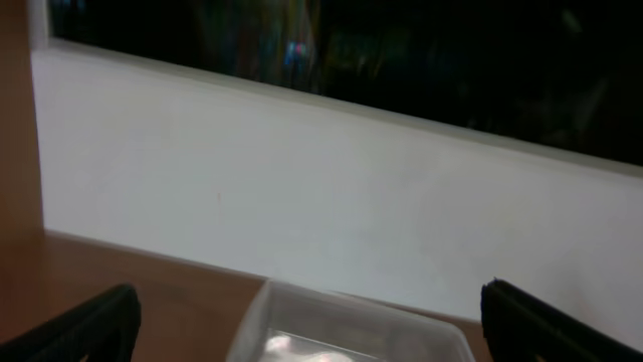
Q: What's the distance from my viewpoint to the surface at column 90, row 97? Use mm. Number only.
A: 578
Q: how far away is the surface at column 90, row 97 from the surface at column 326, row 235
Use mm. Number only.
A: 497
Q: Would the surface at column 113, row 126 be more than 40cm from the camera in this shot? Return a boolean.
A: true
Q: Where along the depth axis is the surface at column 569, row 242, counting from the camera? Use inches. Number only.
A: 24.3
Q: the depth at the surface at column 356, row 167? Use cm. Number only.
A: 59.1
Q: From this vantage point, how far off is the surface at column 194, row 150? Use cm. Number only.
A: 59.8
